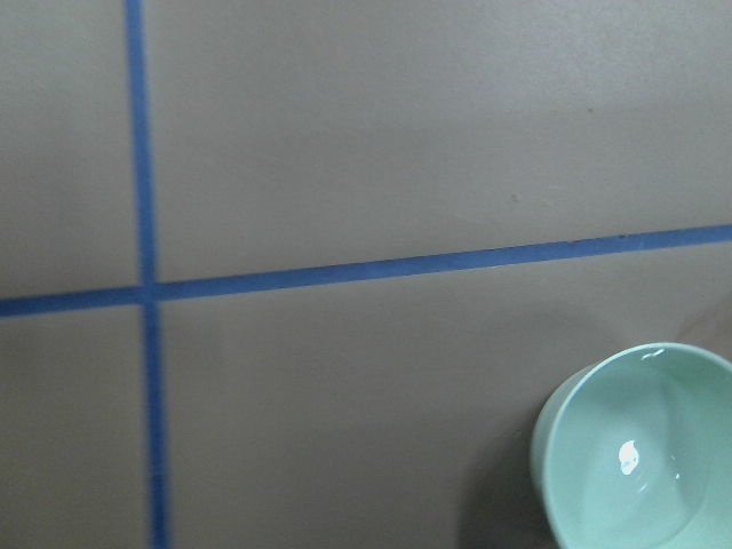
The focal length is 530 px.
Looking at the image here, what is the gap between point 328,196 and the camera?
0.29 m

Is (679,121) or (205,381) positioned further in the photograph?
(679,121)

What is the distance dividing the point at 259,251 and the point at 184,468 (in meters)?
0.12

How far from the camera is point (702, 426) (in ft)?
0.93

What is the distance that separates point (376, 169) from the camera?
0.29 meters

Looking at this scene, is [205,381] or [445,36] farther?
[445,36]

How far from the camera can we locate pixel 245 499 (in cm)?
27.0

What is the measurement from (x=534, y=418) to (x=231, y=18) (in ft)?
0.91

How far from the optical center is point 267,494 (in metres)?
0.27

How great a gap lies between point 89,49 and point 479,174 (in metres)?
0.23

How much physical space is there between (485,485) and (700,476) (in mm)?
115

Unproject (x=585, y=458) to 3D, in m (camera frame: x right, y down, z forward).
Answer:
(0.116, 0.096, 0.282)

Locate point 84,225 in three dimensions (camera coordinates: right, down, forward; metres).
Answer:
(-0.149, -0.027, 0.280)

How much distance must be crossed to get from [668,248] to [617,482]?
0.435 feet

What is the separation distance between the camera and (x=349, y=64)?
30.0 centimetres

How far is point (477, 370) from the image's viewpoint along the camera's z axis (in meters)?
0.29

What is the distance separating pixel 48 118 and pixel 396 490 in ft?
0.89

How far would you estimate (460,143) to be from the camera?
300 mm

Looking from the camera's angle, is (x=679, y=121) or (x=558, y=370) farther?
(x=679, y=121)

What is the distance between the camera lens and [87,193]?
0.28 metres

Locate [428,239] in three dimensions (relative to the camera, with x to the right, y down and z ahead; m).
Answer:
(0.034, -0.021, 0.293)
